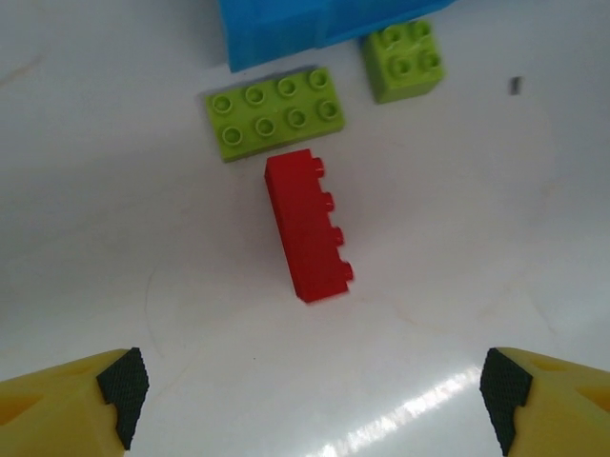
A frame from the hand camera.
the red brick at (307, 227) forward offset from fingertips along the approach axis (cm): 7.2
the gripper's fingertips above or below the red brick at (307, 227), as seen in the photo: below
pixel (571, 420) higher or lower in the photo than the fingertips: lower
